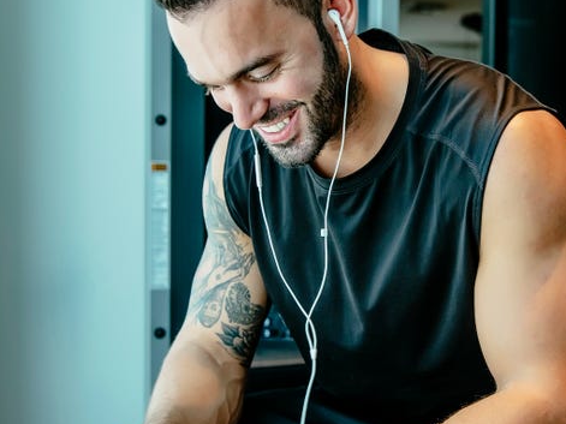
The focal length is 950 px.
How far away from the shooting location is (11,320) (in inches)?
82.3

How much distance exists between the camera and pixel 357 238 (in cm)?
119

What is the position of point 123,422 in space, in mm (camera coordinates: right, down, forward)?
(-356, 471, 2139)

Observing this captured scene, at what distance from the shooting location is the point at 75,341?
2.12 metres

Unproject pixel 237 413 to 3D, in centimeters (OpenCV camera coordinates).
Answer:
(-6, 27, 129)

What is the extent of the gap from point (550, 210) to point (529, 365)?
18 centimetres

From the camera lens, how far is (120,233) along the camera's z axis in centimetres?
211

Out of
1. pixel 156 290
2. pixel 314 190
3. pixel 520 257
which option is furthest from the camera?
pixel 156 290

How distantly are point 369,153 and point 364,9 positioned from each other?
81 cm

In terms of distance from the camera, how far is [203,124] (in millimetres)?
1944

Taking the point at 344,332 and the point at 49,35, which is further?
the point at 49,35

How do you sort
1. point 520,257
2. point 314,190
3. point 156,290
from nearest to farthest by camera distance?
point 520,257
point 314,190
point 156,290

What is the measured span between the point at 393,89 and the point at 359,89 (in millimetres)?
44

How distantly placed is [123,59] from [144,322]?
59 centimetres

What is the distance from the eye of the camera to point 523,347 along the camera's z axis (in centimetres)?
102

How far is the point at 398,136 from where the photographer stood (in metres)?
1.16

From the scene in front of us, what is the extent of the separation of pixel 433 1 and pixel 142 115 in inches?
223

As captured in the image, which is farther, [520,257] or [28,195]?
[28,195]

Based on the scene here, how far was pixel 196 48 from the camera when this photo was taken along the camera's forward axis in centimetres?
110

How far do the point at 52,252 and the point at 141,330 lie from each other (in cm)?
25

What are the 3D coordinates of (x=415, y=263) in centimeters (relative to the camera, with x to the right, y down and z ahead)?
(16, 6, 114)

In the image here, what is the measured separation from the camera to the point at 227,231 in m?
1.37
